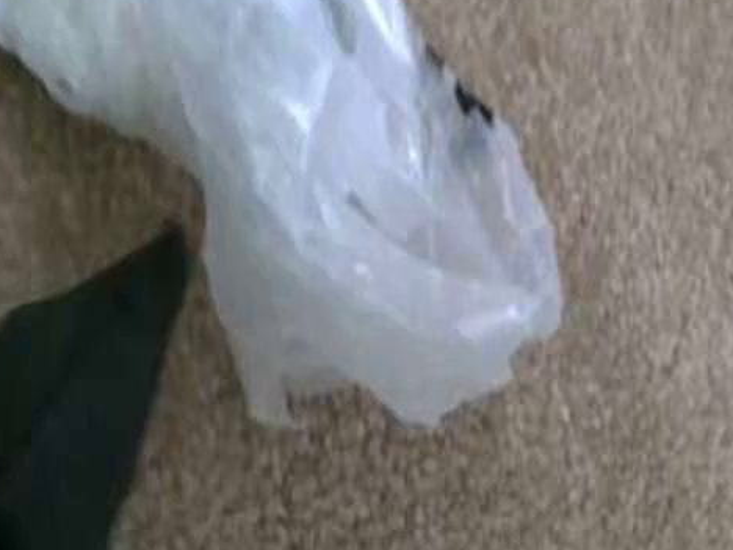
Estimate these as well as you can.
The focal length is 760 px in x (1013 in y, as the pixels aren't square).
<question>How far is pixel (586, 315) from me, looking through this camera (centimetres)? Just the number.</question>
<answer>20.9</answer>
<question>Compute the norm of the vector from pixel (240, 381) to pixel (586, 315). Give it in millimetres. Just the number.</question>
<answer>101</answer>
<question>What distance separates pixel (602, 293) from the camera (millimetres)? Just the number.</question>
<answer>213</answer>
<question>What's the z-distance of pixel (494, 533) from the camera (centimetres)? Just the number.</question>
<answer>18.2</answer>
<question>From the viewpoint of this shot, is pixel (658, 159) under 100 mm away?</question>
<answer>no</answer>
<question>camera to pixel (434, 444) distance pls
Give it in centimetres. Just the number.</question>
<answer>18.0</answer>
